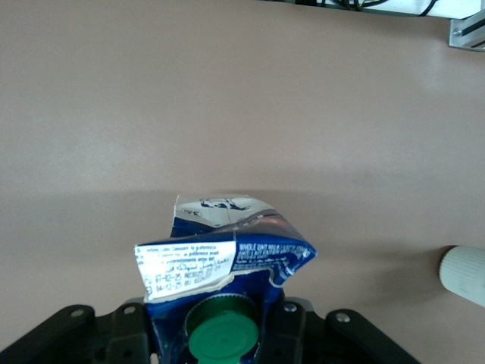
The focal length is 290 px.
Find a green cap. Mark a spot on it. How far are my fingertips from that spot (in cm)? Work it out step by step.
Where the fingertips would meet: pixel (226, 296), depth ≈ 16.4 cm
Green cap: pixel (221, 322), depth ≈ 11.0 cm
Forward = object depth - fingertip depth = 11.0 - 16.4 = -5.4 cm
Right of the fingertips ≈ 0.2 cm
Down from the fingertips ≈ -1.1 cm
Distance = √(forward² + right² + down²) = √((-5.4)² + 0.2² + (-1.1)²) = 5.5 cm
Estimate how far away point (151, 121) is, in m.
0.40
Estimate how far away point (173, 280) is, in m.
0.11
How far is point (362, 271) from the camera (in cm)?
45.7
